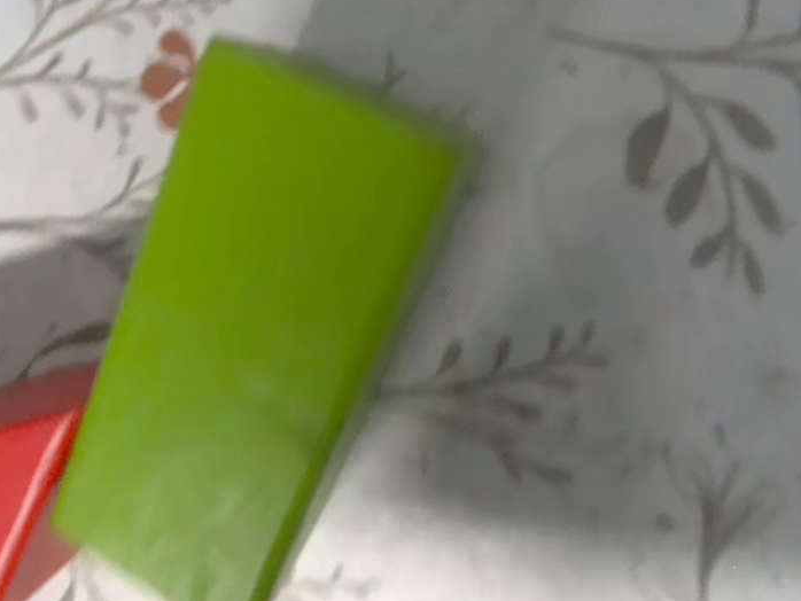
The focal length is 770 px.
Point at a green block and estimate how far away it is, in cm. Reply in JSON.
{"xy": [312, 182], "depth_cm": 8.1}
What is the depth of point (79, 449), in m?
0.095
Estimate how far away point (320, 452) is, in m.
0.086
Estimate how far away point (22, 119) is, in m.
0.122
